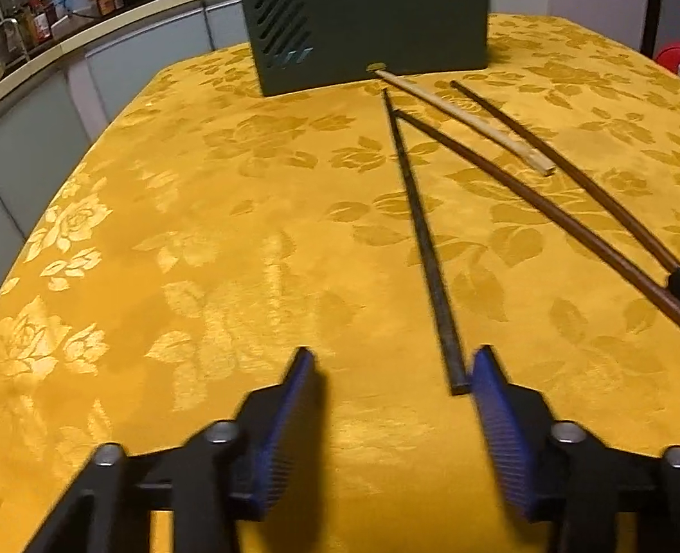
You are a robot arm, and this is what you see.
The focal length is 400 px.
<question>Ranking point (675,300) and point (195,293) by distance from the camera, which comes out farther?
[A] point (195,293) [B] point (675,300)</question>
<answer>A</answer>
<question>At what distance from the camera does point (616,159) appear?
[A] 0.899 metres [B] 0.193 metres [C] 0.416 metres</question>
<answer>B</answer>
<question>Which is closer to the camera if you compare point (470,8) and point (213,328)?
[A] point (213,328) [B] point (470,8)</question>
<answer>A</answer>
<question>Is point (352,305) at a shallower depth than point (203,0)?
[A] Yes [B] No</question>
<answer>A</answer>
